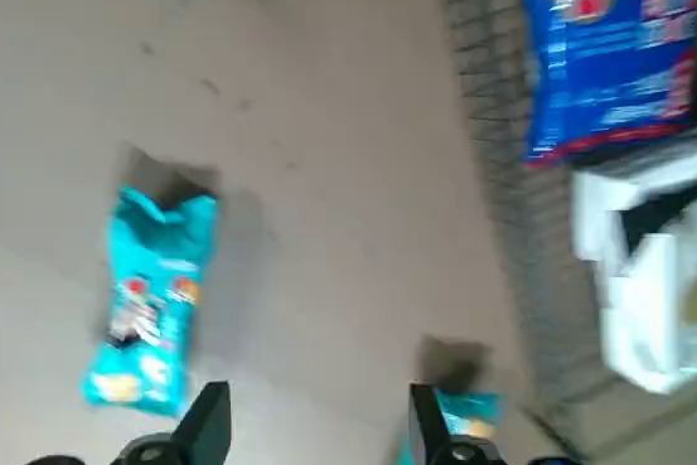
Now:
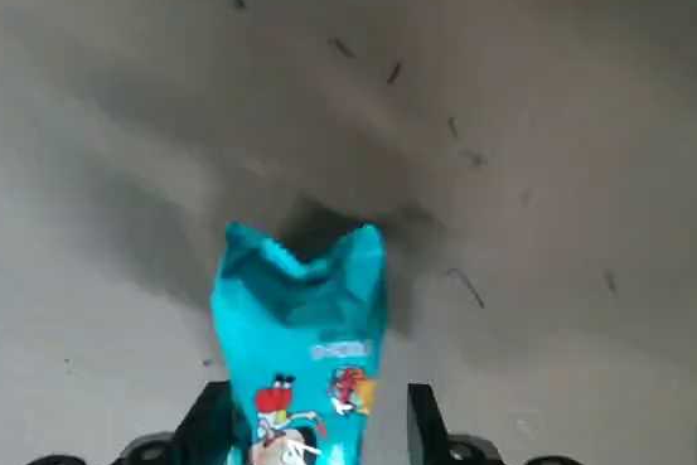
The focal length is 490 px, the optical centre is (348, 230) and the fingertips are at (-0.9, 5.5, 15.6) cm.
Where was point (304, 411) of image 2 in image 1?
[156, 297]
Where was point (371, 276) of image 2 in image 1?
[206, 228]
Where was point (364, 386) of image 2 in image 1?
[192, 287]
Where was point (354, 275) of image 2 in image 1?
[195, 225]
